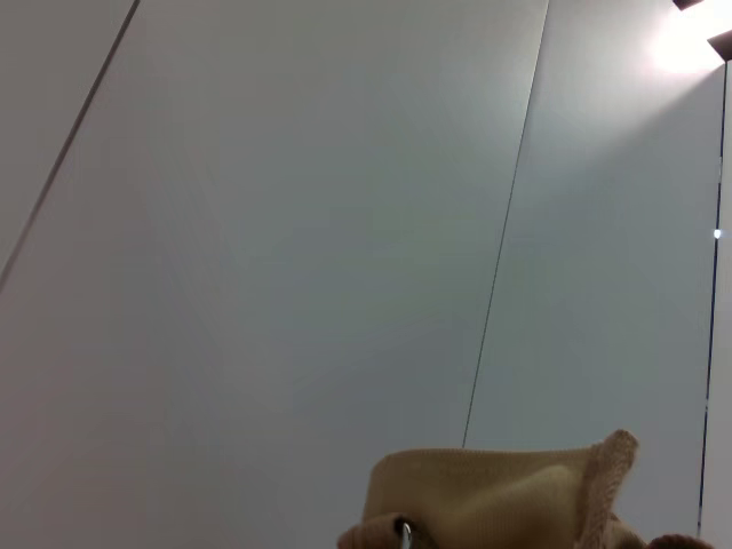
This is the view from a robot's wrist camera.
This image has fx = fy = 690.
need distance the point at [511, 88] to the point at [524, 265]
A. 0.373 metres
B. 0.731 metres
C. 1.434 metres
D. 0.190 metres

D.

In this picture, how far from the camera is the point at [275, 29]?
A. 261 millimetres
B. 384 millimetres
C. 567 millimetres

C.

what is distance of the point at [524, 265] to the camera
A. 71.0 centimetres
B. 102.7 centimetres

A.

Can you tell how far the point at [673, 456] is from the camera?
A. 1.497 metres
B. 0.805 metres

B.

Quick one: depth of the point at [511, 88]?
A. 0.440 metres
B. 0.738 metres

B.

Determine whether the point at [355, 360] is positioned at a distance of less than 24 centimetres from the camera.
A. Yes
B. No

B.

